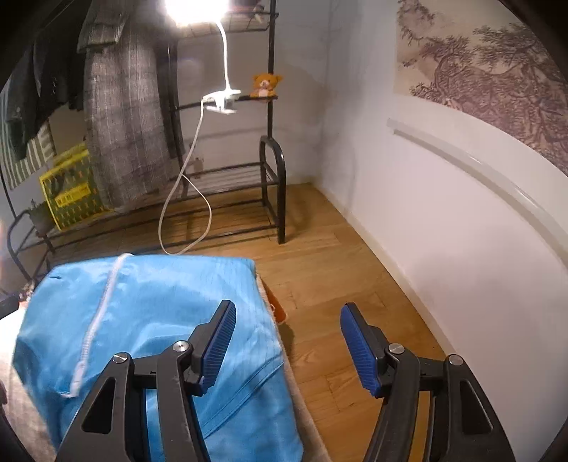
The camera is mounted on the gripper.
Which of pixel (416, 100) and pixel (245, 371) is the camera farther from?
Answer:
pixel (416, 100)
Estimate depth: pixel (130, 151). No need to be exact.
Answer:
0.47 m
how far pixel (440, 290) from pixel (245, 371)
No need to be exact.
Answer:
0.67 m
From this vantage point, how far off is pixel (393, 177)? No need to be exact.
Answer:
0.69 m
